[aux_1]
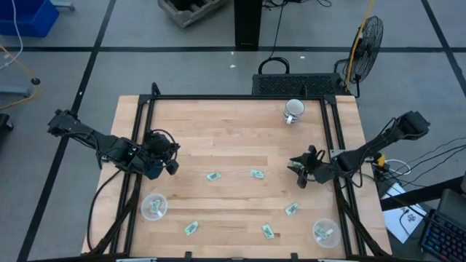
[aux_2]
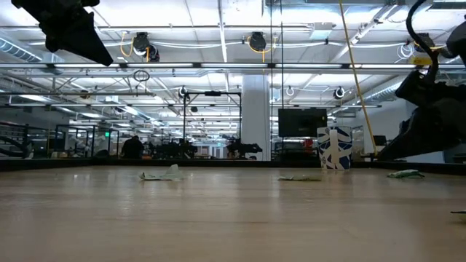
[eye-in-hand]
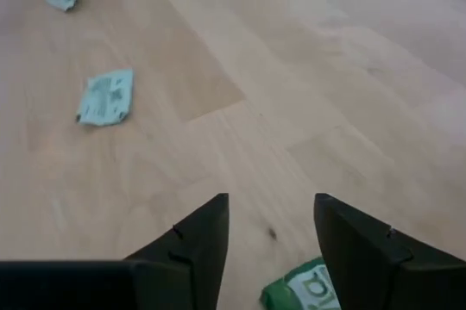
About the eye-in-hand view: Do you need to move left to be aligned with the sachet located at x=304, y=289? Nope.
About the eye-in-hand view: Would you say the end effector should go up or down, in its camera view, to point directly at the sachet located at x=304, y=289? down
